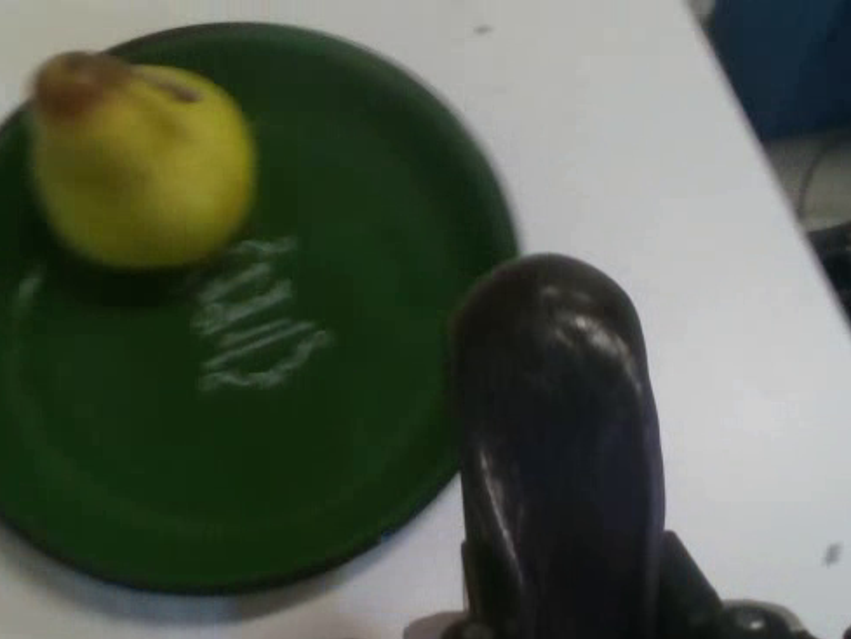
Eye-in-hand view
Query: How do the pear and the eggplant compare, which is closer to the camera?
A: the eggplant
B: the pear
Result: A
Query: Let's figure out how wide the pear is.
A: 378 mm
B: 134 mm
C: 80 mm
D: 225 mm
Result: C
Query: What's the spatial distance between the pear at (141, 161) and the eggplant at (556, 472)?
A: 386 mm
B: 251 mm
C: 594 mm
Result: B
